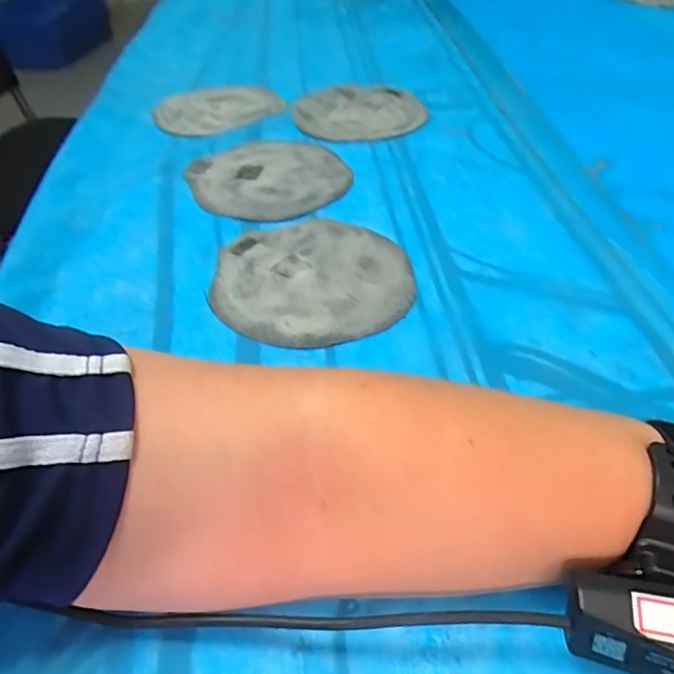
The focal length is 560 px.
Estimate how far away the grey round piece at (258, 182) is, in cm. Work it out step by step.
Opposite edges: (187, 182), (352, 182)
Actual size: about 15.3 cm
Apparent size = 352 - 187 = 165 px
Distance from the camera = focal length * actual size / apparent size = 560 * 15.3 / 165 = 51.9 cm
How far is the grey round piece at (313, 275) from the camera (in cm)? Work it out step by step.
Opposite edges: (210, 307), (411, 265)
Actual size: about 15.3 cm
Apparent size = sqrt((411 - 210)^2 + (307 - 265)^2) = 205 px
Distance from the camera = focal length * actual size / apparent size = 560 * 15.3 / 205 = 41.8 cm
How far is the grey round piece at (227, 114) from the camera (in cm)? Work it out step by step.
Opposite edges: (154, 122), (282, 100)
Actual size: about 14.6 cm
Apparent size = sqrt((282 - 154)^2 + (122 - 100)^2) = 130 px
Distance from the camera = focal length * actual size / apparent size = 560 * 14.6 / 130 = 62.9 cm
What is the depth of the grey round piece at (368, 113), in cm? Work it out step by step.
Opposite edges: (292, 116), (427, 111)
Actual size: about 15.0 cm
Apparent size = sqrt((427 - 292)^2 + (116 - 111)^2) = 135 px
Distance from the camera = focal length * actual size / apparent size = 560 * 15.0 / 135 = 62.2 cm
